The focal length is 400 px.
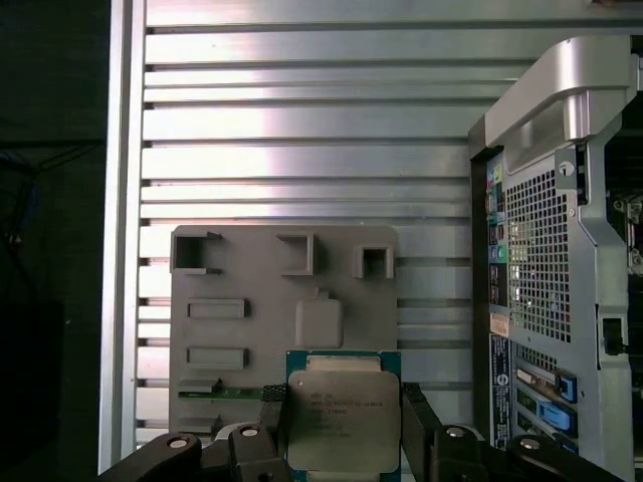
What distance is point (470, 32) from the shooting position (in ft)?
1.303

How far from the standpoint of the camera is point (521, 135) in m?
0.308

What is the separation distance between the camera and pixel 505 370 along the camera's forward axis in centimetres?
36.2

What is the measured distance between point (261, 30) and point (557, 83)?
29.3 cm

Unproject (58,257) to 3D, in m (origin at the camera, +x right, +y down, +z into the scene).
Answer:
(-0.832, 0.040, 1.260)

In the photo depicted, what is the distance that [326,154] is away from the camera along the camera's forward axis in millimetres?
397

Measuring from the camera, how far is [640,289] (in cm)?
35.8

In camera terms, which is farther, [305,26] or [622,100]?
[305,26]

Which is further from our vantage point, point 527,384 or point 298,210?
point 298,210

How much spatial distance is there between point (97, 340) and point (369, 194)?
1175 millimetres

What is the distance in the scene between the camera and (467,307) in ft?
1.261

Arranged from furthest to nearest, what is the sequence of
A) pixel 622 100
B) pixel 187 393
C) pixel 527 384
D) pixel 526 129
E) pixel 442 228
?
pixel 442 228 → pixel 187 393 → pixel 527 384 → pixel 526 129 → pixel 622 100

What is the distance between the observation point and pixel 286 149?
0.399 m

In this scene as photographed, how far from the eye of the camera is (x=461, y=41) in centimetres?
39.7

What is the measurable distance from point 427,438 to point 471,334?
11.45 inches

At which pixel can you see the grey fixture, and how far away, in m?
[241, 291], 0.385 m

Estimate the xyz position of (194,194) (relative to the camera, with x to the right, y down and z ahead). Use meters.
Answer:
(-0.126, -0.051, 0.400)

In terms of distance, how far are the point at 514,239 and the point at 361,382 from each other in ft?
0.730
